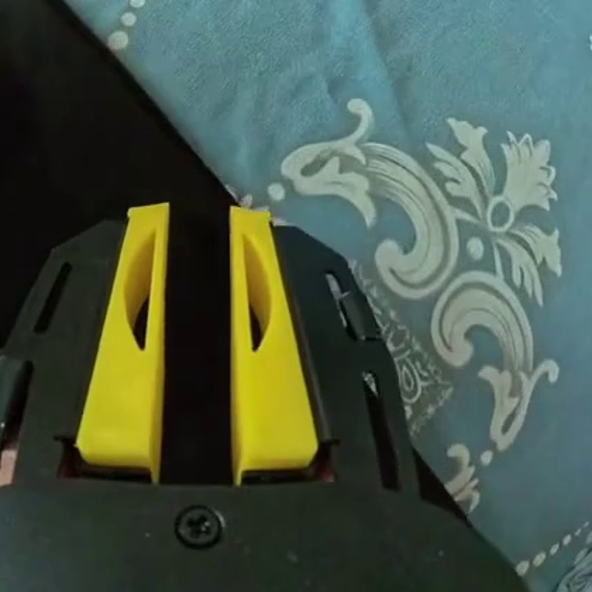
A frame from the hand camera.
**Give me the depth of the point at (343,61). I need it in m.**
0.208

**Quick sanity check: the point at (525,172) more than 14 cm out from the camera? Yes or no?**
Yes.

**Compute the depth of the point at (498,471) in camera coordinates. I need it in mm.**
244

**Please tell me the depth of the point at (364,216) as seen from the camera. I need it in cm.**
21.4

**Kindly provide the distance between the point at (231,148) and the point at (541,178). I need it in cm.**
20.3

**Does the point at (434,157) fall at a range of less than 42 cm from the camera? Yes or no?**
Yes.

